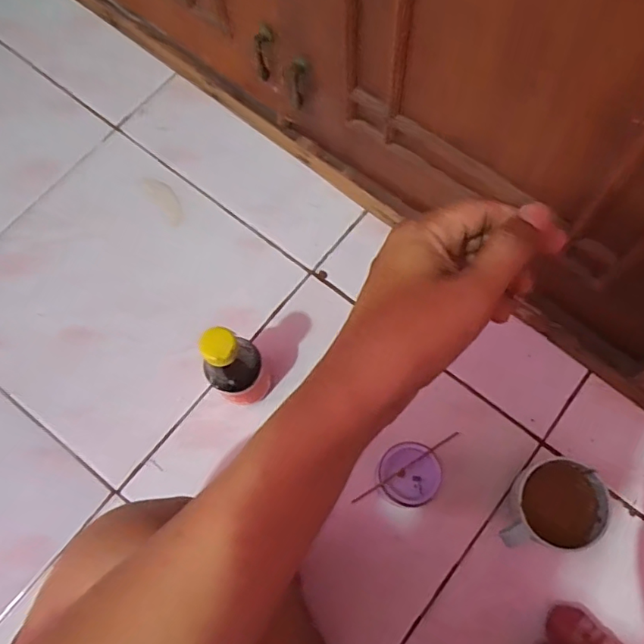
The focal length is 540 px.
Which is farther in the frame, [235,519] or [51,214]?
[51,214]

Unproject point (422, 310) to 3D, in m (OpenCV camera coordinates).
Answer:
(0.046, -0.004, 0.241)

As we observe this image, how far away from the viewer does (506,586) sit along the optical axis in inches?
19.15

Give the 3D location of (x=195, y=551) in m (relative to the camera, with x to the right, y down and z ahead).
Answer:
(-0.057, 0.107, 0.242)

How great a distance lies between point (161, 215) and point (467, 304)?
46.9cm

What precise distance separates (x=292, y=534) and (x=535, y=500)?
0.913 feet

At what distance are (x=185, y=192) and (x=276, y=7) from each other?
21.9cm

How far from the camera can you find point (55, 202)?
0.70m

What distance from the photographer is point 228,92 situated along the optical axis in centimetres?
62.3

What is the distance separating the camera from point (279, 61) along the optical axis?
0.55 metres

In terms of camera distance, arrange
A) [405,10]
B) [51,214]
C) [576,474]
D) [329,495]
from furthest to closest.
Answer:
[51,214] > [576,474] > [405,10] > [329,495]

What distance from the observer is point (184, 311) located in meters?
0.60

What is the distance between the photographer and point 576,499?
1.447 ft

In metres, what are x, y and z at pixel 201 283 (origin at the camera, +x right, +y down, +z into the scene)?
(-0.131, -0.038, 0.609)

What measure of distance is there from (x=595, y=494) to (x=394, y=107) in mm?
371

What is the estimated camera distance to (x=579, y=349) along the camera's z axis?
20.96 inches

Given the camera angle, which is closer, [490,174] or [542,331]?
[490,174]

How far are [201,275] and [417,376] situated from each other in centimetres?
41.2

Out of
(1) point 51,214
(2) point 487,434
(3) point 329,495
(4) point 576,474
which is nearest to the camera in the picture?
(3) point 329,495

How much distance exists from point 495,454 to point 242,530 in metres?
0.35

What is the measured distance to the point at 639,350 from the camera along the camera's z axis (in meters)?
0.53

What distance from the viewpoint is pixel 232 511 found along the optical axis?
24.0cm

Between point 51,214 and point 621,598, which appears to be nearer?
point 621,598
